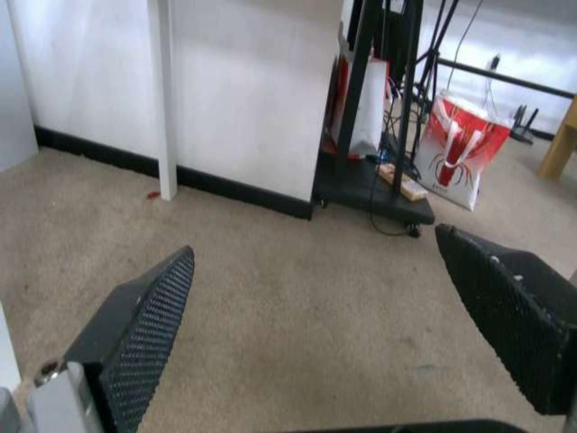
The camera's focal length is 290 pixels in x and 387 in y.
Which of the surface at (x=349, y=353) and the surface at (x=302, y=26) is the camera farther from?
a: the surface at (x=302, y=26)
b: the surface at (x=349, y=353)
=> a: the surface at (x=302, y=26)
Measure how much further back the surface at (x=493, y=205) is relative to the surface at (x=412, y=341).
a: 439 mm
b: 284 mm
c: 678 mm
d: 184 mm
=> c: 678 mm
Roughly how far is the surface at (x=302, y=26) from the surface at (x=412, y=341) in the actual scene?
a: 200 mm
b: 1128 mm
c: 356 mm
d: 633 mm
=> d: 633 mm
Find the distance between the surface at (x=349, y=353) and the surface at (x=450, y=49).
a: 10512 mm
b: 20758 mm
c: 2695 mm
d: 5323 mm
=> c: 2695 mm
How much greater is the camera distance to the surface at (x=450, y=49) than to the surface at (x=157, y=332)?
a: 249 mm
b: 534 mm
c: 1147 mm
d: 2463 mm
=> d: 2463 mm
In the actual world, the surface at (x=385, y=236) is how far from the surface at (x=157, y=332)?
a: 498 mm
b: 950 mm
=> b: 950 mm
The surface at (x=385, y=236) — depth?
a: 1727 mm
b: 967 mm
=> b: 967 mm
